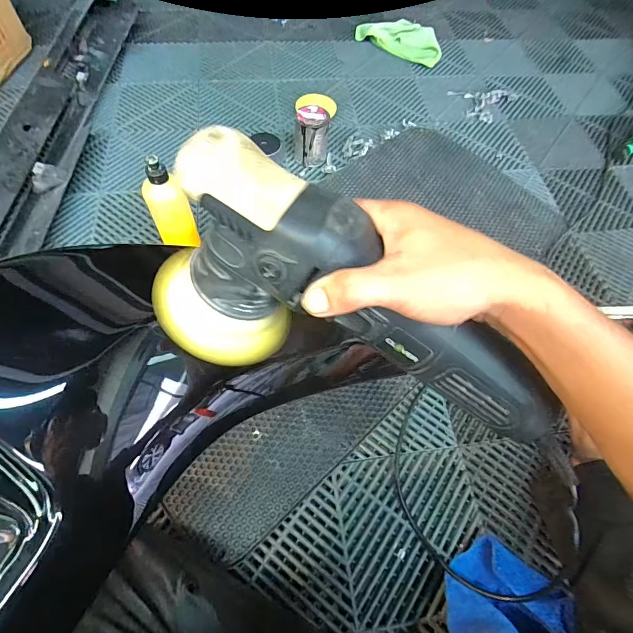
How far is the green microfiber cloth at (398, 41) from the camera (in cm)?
114.8
